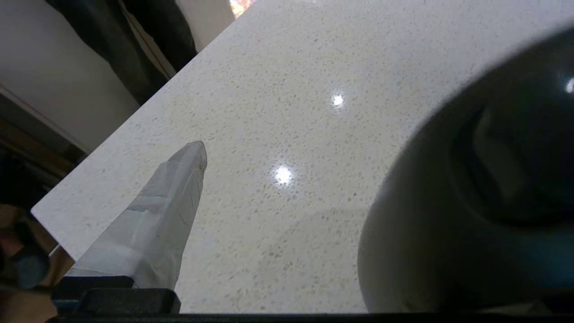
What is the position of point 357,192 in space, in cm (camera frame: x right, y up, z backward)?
(6.1, -2.5, -26.9)

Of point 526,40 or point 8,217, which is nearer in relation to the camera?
point 526,40

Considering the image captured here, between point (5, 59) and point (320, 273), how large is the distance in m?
1.265

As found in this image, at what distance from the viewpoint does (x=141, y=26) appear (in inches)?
47.03

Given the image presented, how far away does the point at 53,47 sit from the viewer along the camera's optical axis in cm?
101.9

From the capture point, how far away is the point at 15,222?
107.4cm

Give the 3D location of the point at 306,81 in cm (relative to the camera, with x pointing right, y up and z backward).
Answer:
(2.0, 10.1, -35.3)

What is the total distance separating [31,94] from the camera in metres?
1.023

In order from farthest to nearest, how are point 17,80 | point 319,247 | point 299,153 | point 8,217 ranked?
point 8,217, point 17,80, point 299,153, point 319,247

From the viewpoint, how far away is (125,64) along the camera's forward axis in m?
1.063

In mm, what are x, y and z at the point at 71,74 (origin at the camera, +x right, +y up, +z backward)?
(-837, 346, -1091)

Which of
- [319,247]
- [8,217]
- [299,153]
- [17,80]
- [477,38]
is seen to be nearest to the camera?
[319,247]

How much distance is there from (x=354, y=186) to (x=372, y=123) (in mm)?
77

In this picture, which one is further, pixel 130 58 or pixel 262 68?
pixel 130 58

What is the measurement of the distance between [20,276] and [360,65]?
133.3 cm

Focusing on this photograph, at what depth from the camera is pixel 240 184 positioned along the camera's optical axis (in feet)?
0.968

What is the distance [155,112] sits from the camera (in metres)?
0.376

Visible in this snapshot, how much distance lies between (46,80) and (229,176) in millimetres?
1153

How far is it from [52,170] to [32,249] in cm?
34.2

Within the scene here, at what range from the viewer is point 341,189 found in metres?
0.273

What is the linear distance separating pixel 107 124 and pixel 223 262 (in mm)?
1283

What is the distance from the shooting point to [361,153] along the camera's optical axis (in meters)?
0.289

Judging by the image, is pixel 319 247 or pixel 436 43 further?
pixel 436 43
